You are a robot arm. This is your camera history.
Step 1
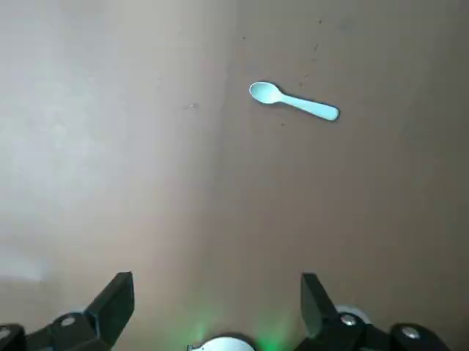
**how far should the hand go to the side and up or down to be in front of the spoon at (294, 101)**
right: 0.107 m and up: 0.144 m

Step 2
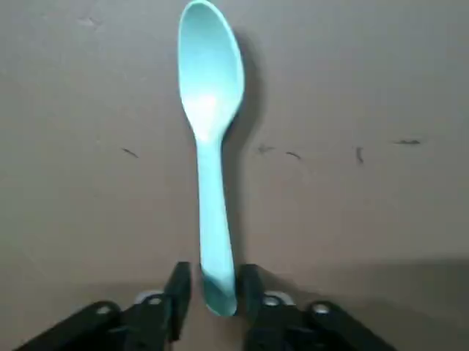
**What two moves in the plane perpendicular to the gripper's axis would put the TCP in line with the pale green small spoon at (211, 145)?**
left: 0.002 m and up: 0.071 m

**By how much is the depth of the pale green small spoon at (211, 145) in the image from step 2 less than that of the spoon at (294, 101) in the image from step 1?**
0.351 m

